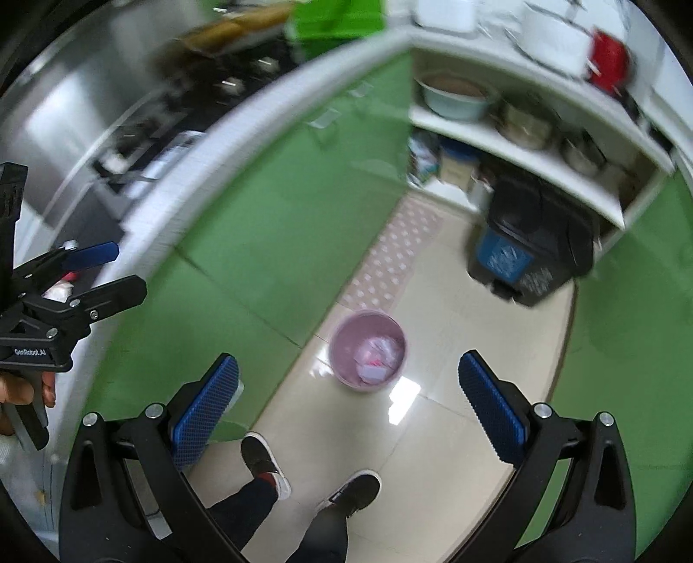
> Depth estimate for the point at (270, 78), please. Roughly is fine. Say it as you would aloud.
thirty-nine centimetres
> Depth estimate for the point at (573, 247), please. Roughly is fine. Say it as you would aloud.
fifty-eight centimetres
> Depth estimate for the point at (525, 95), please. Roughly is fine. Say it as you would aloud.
sixty-six centimetres
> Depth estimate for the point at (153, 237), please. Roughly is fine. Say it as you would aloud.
twenty-five centimetres
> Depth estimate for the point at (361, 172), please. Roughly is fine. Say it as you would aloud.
sixty-eight centimetres
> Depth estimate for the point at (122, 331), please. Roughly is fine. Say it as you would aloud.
twenty-five centimetres
